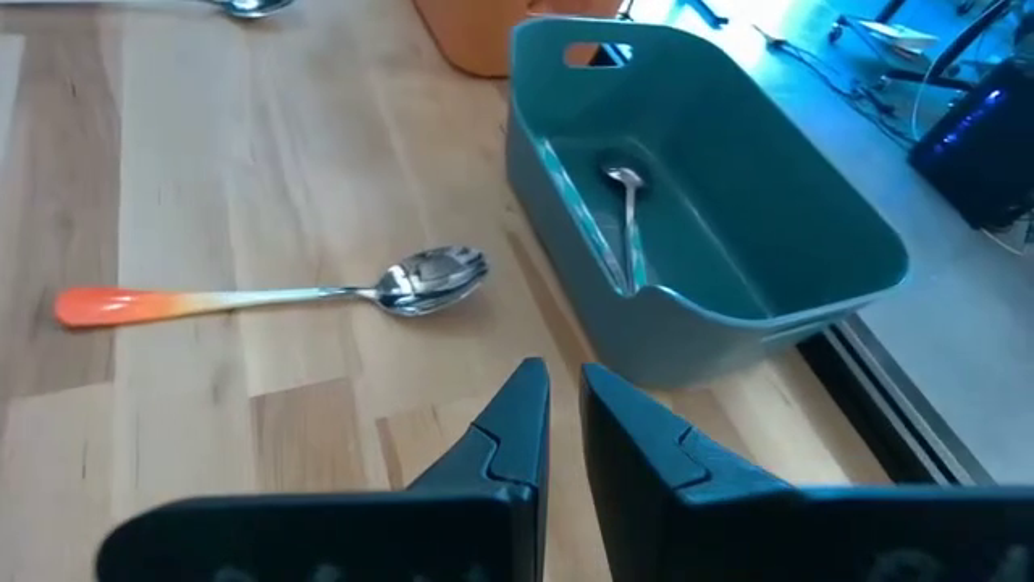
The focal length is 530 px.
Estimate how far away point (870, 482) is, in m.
0.25
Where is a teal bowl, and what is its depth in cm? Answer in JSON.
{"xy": [760, 243], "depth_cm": 30.3}
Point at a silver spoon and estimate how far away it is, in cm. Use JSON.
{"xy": [629, 201], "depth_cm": 31.9}
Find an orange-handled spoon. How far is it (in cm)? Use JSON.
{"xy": [267, 295], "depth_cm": 23.0}
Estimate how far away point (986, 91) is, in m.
2.12
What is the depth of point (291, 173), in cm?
27.8
